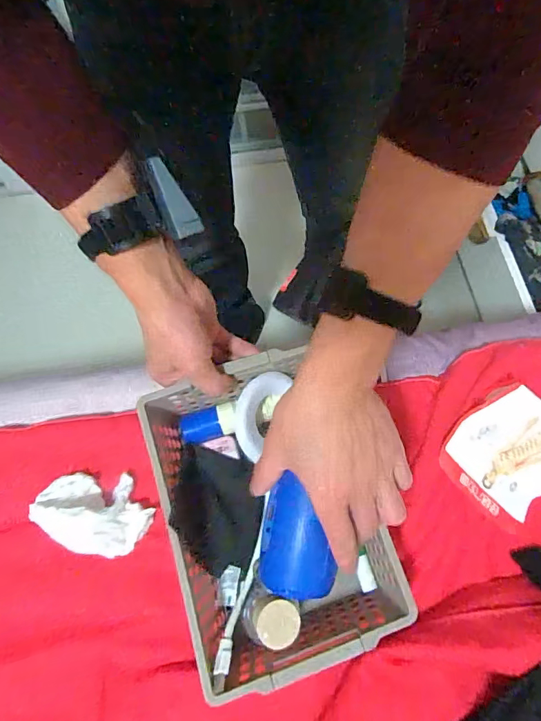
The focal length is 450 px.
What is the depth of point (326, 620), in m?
0.395
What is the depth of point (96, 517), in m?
0.430
